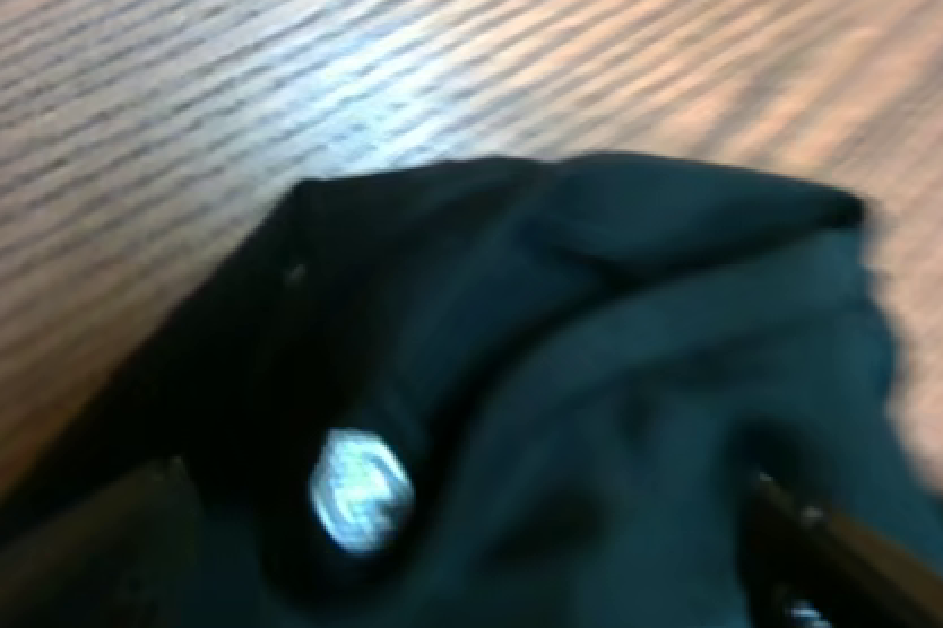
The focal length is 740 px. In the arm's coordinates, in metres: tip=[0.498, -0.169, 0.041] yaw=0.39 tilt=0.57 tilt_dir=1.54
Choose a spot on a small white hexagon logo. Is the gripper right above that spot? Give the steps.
Small white hexagon logo: at (360, 493)
Going straight down, the gripper lands at: (414, 437)
Error right in the image ≈ -0.009 m
Error up in the image ≈ -0.009 m
Image right, in the arm's axes = (cos(yaw), sin(yaw)) = (cos(0.39), sin(0.39)) = (0.925, 0.380)
Image up, in the arm's axes = (-sin(yaw), cos(yaw)) = (-0.380, 0.925)
Move = error right * image right + error up * image up = -0.009 * (0.925, 0.380) + (-0.009) * (-0.380, 0.925) = (-0.005, -0.012) m
Goal = tip + move = (0.498, -0.169) + (-0.005, -0.012) = (0.493, -0.181) m
Length of the move = sqrt((-0.005)^2 + (-0.012)^2) = 0.013 m
Lined up (within 0.02 m)? 0.013 < 0.02, so yes
